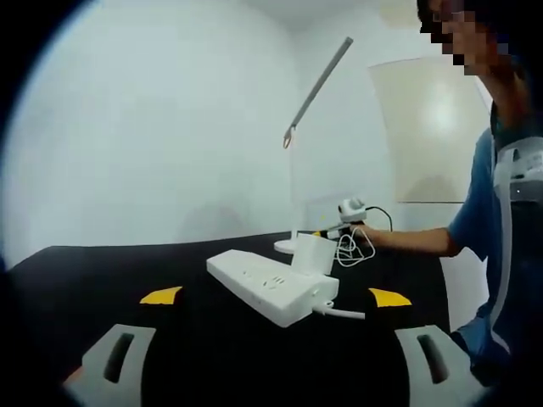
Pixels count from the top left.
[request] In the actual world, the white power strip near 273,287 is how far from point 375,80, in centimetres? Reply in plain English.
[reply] The vector from the white power strip near 273,287 to point 375,80 has a length of 101 centimeters.
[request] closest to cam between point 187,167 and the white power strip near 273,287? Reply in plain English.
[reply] For point 187,167 versus the white power strip near 273,287, closer to the camera is the white power strip near 273,287.
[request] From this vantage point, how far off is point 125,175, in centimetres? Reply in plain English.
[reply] The estimated depth of point 125,175 from the camera is 42 centimeters.
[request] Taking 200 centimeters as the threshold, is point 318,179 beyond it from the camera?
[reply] no
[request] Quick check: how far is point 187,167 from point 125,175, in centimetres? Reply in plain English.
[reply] The Euclidean distance from point 187,167 to point 125,175 measures 23 centimeters.
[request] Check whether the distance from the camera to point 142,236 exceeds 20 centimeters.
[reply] yes
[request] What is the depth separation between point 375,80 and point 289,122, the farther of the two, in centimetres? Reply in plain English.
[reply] With point 375,80 set to zero depth, point 289,122 sits at 32 centimeters.
